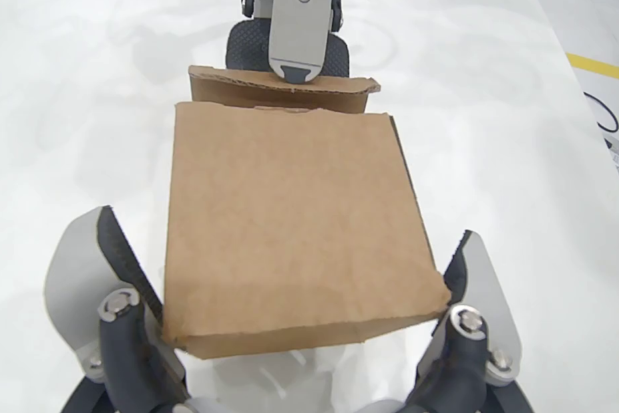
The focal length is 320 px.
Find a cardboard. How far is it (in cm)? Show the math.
Pixel: (298, 240)
Opposite edges: (169, 210), (423, 226)
Apparent size = √((423 − 169)² + (226 − 210)²) = 255 px
Real size ≈ 7.7 cm
Distance from the camera = focal length × real size ÷ apparent size = 320 × 7.7 ÷ 255 = 9.7 cm
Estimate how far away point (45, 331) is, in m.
0.14
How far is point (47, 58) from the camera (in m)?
0.21
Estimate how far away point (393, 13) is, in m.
0.30
